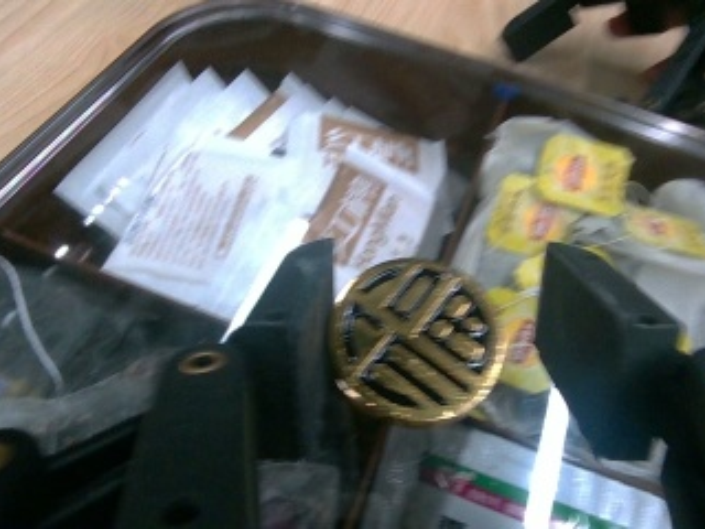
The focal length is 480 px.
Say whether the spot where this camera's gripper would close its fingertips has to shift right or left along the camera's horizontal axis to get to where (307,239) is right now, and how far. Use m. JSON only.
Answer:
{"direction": "left", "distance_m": 0.035}

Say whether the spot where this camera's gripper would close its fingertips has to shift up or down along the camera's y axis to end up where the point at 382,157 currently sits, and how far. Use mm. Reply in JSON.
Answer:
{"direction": "up", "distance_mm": 49}

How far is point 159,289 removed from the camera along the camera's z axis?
0.155 metres

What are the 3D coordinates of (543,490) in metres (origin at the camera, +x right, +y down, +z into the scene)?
(0.045, 0.053, 0.109)

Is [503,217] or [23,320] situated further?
[503,217]

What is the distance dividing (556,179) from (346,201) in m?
0.076

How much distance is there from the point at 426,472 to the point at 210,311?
7.6 centimetres

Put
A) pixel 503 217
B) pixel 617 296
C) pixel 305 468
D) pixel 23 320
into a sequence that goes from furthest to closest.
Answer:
pixel 503 217 > pixel 23 320 > pixel 305 468 > pixel 617 296

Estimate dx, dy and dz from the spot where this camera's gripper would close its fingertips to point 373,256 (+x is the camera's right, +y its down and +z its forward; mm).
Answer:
(-13, -9, 54)

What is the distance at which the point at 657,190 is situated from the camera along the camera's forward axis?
0.171 m

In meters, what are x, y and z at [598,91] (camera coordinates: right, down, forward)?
(0.142, -0.100, 0.263)

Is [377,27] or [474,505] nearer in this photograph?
[474,505]

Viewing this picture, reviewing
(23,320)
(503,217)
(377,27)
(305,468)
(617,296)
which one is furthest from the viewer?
(377,27)

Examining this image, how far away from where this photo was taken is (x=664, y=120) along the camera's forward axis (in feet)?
0.528

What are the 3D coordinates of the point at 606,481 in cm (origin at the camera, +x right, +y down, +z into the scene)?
(6.0, 5.1, 10.7)

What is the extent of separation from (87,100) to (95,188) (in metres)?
0.028

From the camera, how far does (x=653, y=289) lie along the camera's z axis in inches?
5.82

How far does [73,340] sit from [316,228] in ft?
0.250

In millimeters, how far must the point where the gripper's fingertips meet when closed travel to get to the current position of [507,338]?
44

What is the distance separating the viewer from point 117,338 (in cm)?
13.7

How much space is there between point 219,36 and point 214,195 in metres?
0.068

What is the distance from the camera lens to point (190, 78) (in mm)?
193

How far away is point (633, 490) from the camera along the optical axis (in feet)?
0.344

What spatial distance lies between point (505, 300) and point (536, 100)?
0.080 metres

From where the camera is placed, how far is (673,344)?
6.8cm

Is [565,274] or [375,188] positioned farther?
[375,188]

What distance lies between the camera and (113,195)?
17.0 cm
